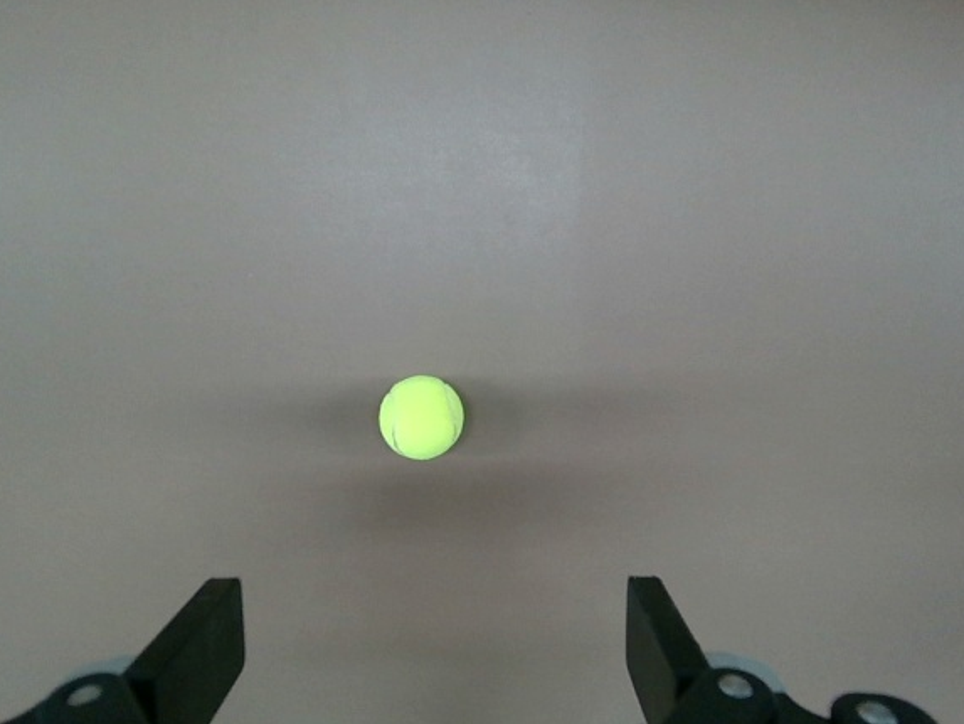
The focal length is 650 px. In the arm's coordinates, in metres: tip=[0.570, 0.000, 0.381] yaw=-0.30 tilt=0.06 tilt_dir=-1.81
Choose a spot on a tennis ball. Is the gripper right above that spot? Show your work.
Tennis ball: at (423, 418)
Spot straight below the gripper: (463, 354)
Error right in the image ≈ -0.029 m
Error up in the image ≈ -0.037 m
Image right, in the arm's axes = (cos(yaw), sin(yaw)) = (cos(-0.30), sin(-0.30)) = (0.955, -0.296)
Image up, in the arm's axes = (-sin(yaw), cos(yaw)) = (0.296, 0.955)
Move = error right × image right + error up × image up = -0.029 × (0.955, -0.296) + (-0.037) × (0.296, 0.955) = (-0.039, -0.027) m
Goal = tip + move = (0.570, 0.000) + (-0.039, -0.027) = (0.531, -0.027) m
Length of the move = √((-0.039)² + (-0.027)²) = 0.047 m
Lined up (within 0.02 m)? 0.047 ≥ 0.02, so no
